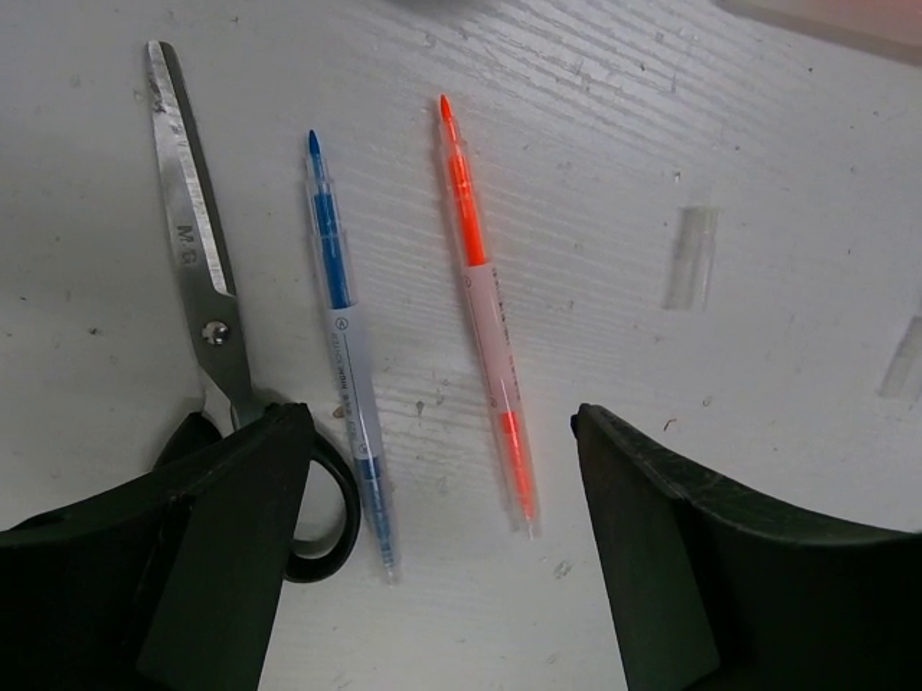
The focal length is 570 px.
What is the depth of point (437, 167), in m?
0.155
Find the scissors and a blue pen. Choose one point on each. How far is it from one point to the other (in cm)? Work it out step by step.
Scissors: at (196, 245), depth ≈ 14.7 cm
Blue pen: at (343, 340), depth ≈ 16.3 cm
Difference across the image ≈ 4.3 cm
Depth difference = 16.3 − 14.7 = 1.6 cm
Distance = √(difference across the image² + depth difference²) = √(4.3² + 1.6²) = 4.6 cm
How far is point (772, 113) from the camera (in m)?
0.170
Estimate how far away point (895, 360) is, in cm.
21.5
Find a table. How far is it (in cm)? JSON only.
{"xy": [749, 173], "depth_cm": 17.6}
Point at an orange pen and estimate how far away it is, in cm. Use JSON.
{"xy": [487, 310], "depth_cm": 16.7}
